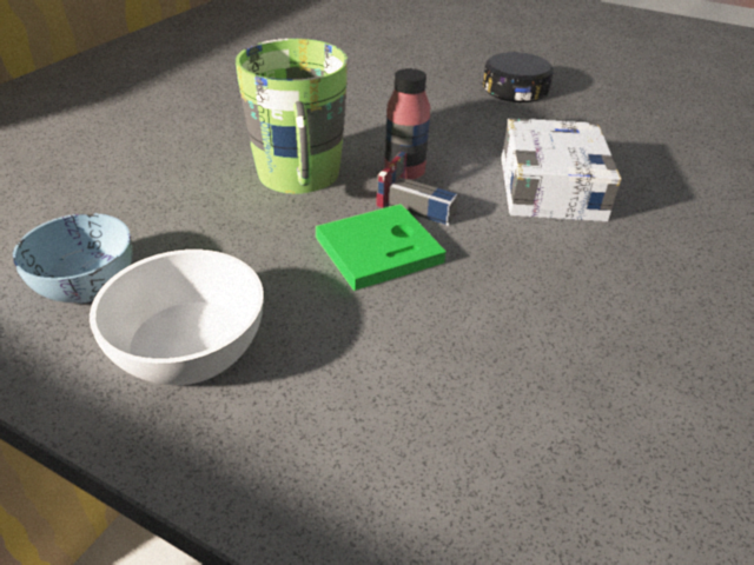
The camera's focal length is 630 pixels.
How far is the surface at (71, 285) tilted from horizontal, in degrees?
approx. 85°
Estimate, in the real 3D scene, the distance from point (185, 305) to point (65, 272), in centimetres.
approx. 10.7 cm
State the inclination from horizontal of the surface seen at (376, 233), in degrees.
approx. 0°
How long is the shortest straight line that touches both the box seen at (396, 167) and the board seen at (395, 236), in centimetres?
approx. 1.7 cm
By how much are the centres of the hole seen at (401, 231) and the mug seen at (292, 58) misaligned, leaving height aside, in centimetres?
approx. 15.5 cm
